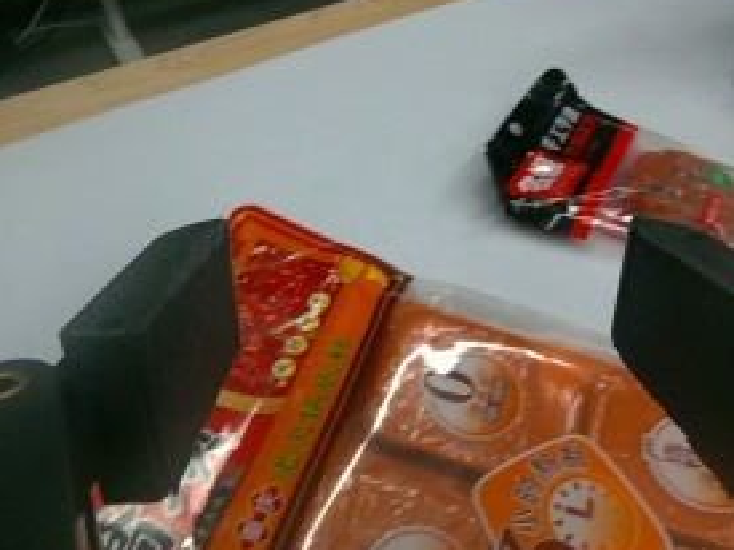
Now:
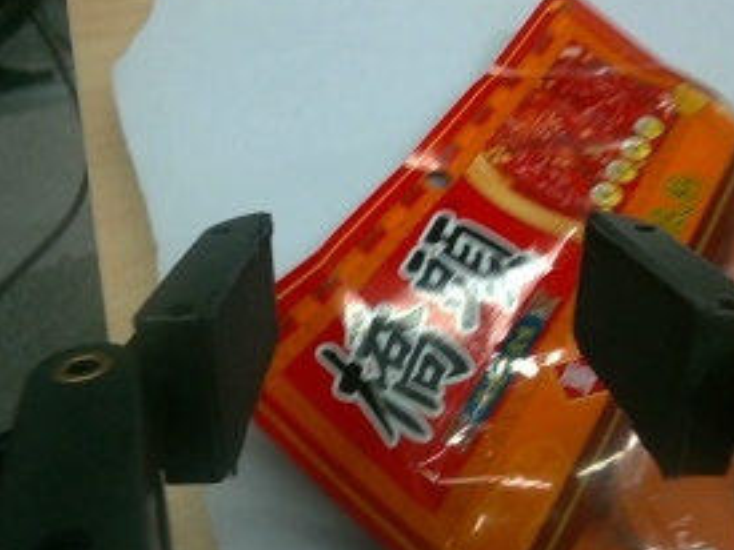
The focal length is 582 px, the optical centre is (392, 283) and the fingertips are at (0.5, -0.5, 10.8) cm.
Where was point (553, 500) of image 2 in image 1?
out of view
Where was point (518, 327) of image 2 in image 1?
[212, 499]
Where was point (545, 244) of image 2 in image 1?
[236, 422]
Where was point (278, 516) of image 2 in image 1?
out of view
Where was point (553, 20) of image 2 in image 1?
[242, 227]
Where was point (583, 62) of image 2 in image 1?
[270, 255]
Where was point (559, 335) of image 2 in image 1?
[241, 498]
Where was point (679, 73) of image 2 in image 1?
[346, 246]
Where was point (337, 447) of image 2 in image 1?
out of view
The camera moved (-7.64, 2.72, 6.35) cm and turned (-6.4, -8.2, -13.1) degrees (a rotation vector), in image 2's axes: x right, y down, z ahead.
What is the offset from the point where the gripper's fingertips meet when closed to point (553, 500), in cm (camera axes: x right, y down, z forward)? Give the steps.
Match in image 1: out of view, so can't triangulate
Depth ≈ 12.1 cm
Right of the camera = (x - centre x) · depth / focal length = (553 - 392) · 12.1 / 582 = 3.3 cm
Down from the camera = (y - centre y) · depth / focal length = (500 - 283) · 12.1 / 582 = 4.5 cm
From the fingertips = (right, down, depth) - fingertips = (3.3, 4.5, 12.1) - (0.5, -0.5, 10.8) = (2.8, 5.0, 1.3) cm
Between the fingers? no
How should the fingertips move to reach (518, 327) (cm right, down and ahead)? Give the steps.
Match in image 1: (212, 499)
Lens distortion: small
Without the rotation = (212, 499) rotated by (6.4, 8.2, 13.1) degrees = (270, 388)
Disparity in x = 270 - 518 = -248 px
Pixels from centre = 270 - 392 = -122 px
Depth = (focal length · move right - pixels from centre · move ahead) / disparity = (582 · (-7.64) - (-122) · 6.35) / (-248) = (-4446.48 - (-774.7)) / (-248) = -3671.78 / (-248) = 14.8 cm
Right of the camera = (x - centre x) · depth / focal length = (518 - 392) · 14.8 / 582 = 3.2 cm
Down from the camera = (y - centre y) · depth / focal length = (327 - 283) · 14.8 / 582 = 1.1 cm
From the fingertips = (right, down, depth) - fingertips = (3.2, 1.1, 14.8) - (0.5, -0.5, 10.8) = (2.7, 1.6, 4.0) cm
Between the fingers? no
